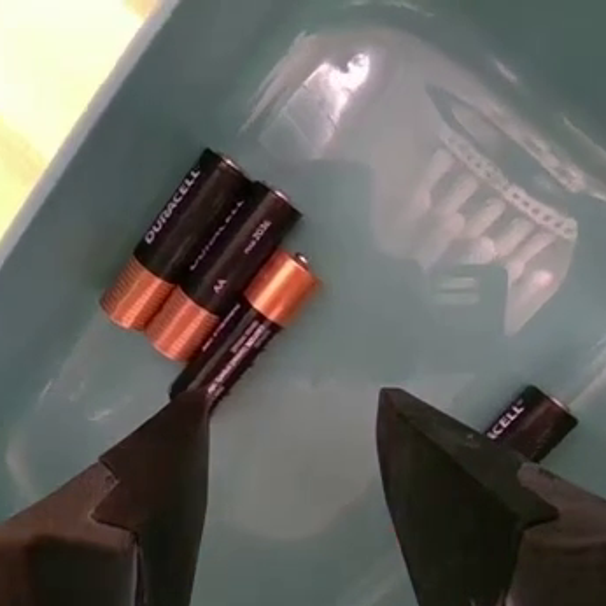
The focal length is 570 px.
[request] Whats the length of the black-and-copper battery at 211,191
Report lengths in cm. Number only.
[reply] 4.9
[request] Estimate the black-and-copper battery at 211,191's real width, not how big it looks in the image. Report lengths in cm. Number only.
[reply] 1.3
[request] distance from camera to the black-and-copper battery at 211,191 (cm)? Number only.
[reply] 13.7
